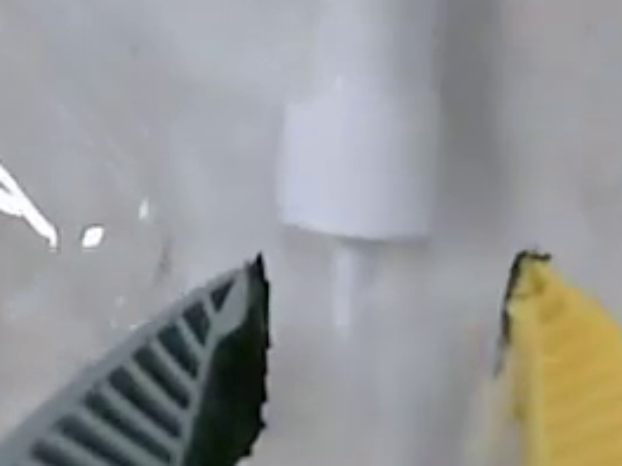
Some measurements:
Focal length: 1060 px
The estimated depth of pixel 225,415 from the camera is 0.115 meters.
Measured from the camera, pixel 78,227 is 0.185 meters away.
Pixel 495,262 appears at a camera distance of 0.164 meters.
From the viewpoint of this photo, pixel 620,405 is 0.110 meters away.
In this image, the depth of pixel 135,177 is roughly 0.179 meters.
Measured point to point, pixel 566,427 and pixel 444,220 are 0.060 meters apart.
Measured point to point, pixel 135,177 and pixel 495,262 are 0.061 meters apart.
